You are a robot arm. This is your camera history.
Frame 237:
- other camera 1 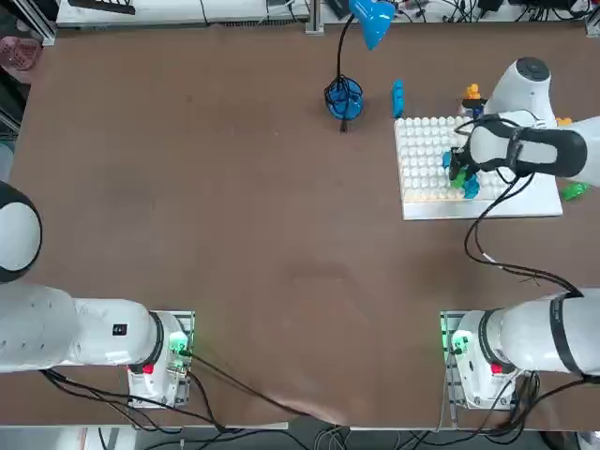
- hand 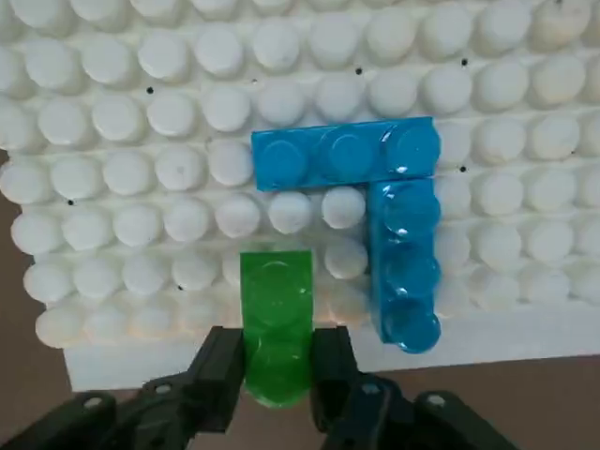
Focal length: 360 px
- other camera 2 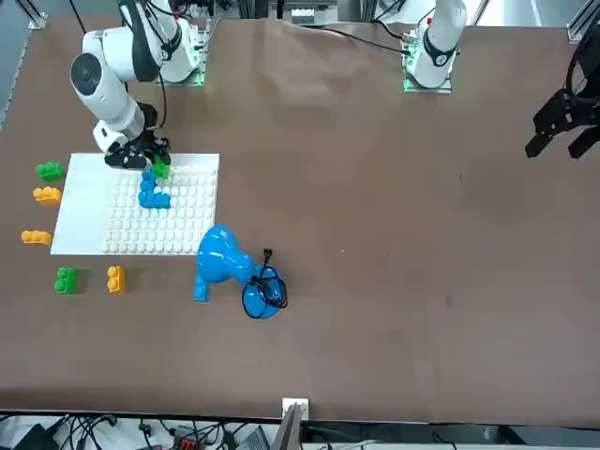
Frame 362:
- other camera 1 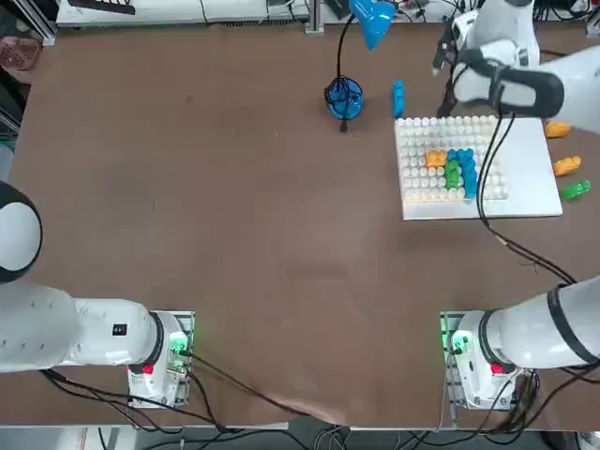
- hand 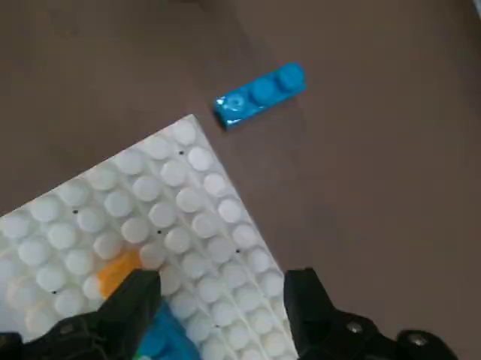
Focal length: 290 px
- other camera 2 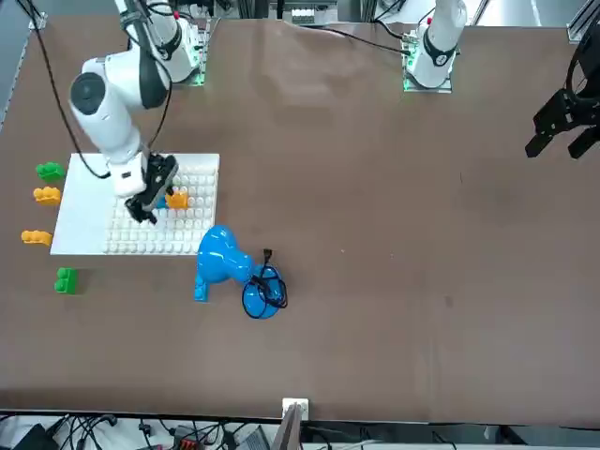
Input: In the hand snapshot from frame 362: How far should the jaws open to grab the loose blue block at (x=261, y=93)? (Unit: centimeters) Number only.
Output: 3.4
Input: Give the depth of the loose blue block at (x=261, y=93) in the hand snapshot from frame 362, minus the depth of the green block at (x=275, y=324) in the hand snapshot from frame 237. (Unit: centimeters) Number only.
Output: 15.4
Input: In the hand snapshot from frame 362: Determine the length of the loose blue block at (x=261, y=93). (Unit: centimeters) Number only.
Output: 11.1
